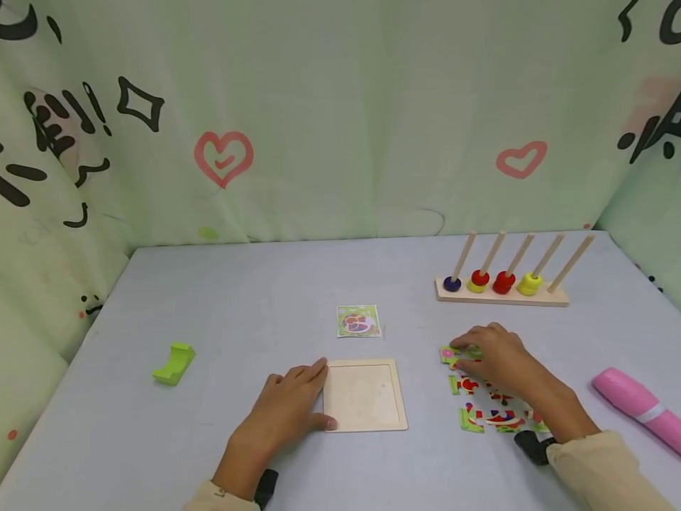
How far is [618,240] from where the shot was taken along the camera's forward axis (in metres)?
0.726

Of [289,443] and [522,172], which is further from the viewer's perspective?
[522,172]

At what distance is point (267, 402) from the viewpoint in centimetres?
41.5

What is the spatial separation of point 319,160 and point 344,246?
20.7 centimetres

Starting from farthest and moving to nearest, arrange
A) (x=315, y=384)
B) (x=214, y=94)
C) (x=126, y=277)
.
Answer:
(x=126, y=277) > (x=214, y=94) > (x=315, y=384)

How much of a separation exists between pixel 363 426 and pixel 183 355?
28.8 centimetres

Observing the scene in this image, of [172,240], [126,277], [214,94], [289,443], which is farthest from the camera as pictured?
[172,240]

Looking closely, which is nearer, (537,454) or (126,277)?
(537,454)

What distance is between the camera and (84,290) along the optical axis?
60.1 centimetres

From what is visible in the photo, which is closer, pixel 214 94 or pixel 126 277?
pixel 214 94

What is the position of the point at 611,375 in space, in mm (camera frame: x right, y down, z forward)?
(363, 178, 483)

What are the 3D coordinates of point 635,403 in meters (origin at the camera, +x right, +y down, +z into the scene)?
(0.379, 0.212, 0.465)

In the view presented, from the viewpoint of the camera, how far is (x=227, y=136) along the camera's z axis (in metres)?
0.577

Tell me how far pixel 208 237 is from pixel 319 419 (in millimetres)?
464

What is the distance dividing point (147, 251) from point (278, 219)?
29.2 cm

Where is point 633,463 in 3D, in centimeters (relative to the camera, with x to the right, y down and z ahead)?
(27.8, 21.9, 34.3)

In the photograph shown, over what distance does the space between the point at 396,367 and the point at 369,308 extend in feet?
0.397

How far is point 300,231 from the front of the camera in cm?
72.8

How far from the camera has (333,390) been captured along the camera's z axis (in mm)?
501

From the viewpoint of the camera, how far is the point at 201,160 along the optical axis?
0.570 meters

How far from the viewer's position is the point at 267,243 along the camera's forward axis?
745 millimetres

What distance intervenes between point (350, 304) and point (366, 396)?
0.173 m

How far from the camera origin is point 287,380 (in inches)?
17.92
